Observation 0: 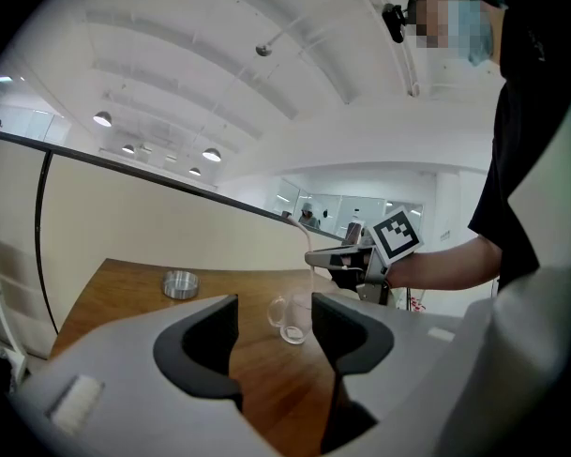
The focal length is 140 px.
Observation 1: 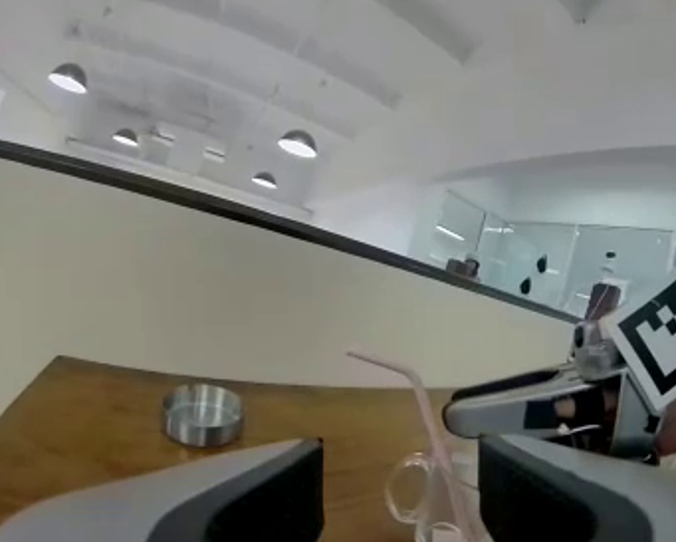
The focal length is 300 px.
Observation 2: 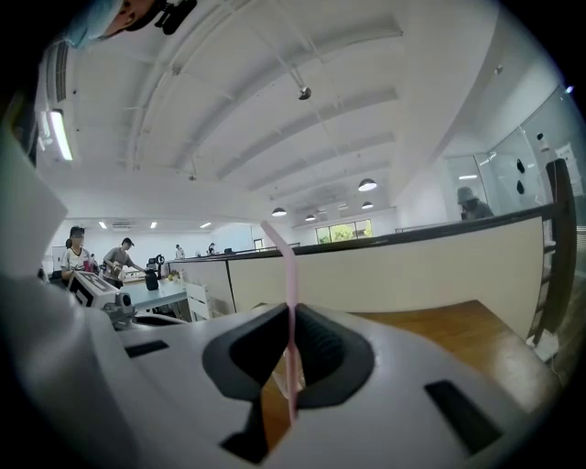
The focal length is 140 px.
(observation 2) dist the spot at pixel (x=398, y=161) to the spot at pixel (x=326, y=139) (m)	2.49
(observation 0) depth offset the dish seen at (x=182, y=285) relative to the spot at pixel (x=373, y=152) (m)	-1.40
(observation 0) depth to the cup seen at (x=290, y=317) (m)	0.26
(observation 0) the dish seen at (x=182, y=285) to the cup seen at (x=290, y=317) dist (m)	0.29
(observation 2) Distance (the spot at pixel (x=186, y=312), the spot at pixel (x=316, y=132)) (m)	4.45
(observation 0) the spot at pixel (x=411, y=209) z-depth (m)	2.97
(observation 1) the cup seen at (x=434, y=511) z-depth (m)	0.20
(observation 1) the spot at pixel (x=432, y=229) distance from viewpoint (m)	3.79
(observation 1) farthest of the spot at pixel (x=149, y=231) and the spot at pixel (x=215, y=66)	spot at pixel (x=215, y=66)
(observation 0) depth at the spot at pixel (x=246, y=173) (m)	4.45
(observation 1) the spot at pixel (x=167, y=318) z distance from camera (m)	0.45
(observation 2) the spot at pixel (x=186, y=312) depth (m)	1.54
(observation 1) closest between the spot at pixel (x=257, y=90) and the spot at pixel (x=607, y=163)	spot at pixel (x=607, y=163)
